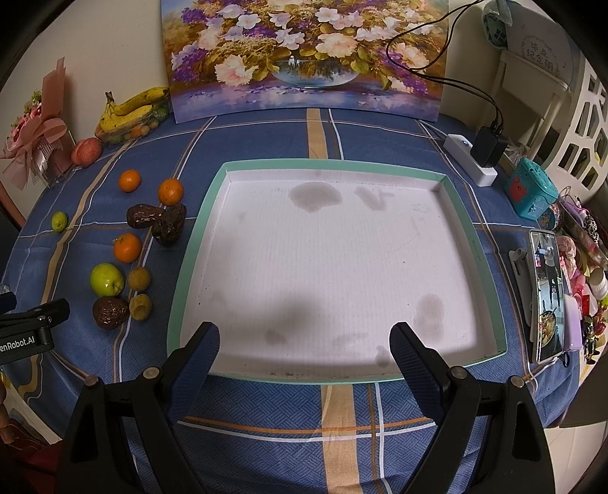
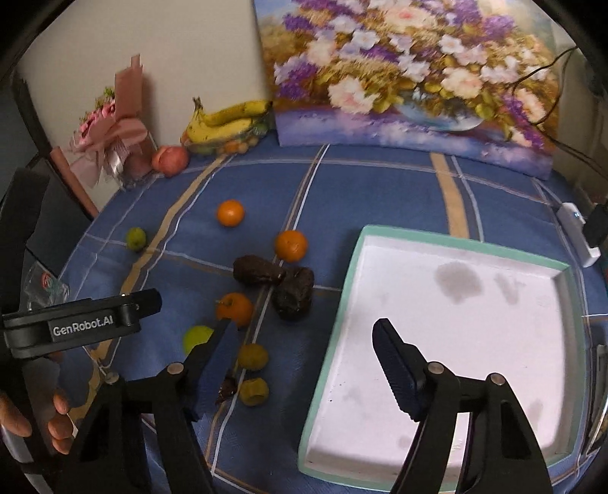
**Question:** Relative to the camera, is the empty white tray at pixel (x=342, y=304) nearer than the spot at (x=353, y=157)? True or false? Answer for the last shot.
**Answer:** True

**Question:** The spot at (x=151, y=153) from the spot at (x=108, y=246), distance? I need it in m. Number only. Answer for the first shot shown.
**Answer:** 0.212

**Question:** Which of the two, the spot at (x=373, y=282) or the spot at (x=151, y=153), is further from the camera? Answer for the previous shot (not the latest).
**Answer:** spot at (x=151, y=153)

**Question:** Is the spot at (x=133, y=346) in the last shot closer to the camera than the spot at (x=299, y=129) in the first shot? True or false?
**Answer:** True

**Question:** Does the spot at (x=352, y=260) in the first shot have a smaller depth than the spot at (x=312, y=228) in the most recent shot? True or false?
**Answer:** True

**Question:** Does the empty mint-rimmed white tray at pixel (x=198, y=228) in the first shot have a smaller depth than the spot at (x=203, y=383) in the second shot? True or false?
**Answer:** False

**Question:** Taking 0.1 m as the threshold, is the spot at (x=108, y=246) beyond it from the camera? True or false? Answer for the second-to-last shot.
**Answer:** True

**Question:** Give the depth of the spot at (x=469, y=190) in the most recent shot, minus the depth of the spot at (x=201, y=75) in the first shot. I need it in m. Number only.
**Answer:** -0.058

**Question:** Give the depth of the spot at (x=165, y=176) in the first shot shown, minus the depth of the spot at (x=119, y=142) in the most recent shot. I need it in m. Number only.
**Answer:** -0.062

